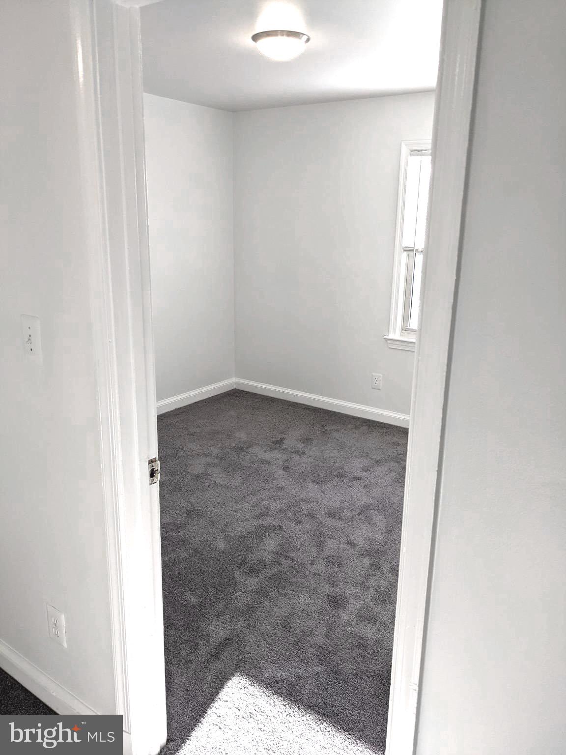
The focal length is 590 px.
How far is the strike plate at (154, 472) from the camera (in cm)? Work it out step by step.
Edges: (154, 457), (154, 484)
Real size ≈ 7.2 cm
Apparent size = 484 − 457 = 27 px
Depth = focal length × real size / apparent size = 590 × 7.2 / 27 = 157.3 cm
